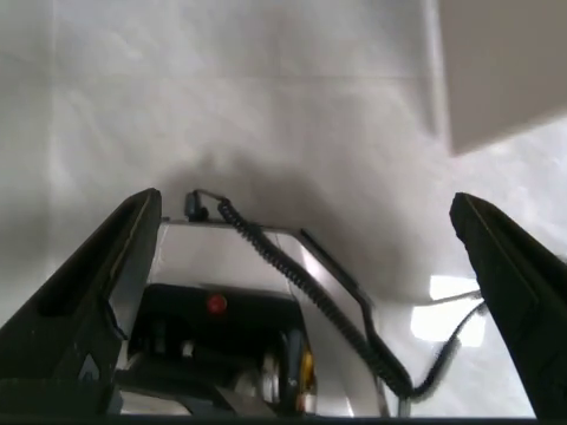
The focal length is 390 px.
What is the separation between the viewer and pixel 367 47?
2.361 feet

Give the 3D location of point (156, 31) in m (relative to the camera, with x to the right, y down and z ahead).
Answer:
(-0.277, -0.395, 0.835)

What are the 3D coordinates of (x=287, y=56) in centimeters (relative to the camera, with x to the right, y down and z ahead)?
(0.7, -31.0, 76.4)

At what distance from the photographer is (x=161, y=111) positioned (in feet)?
2.762

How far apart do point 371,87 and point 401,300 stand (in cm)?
40.7

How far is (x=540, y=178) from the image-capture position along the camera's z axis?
64.6 cm

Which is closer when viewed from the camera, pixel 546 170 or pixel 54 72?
pixel 546 170

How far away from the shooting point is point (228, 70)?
0.798 meters

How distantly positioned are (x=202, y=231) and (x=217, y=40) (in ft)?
1.467

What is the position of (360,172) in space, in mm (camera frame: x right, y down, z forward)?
(145, -74, 731)

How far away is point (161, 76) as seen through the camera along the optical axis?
83.8 centimetres

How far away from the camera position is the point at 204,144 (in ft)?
2.678

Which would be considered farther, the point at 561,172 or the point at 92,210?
the point at 92,210

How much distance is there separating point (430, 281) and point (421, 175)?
0.200 m

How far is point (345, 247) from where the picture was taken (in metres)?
0.758

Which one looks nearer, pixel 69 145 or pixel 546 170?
pixel 546 170

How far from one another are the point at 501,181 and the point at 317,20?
45.0 cm

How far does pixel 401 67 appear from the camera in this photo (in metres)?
0.703

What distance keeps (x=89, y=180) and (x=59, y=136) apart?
13.2 centimetres

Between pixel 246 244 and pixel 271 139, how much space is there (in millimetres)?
290

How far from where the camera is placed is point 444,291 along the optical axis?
721mm
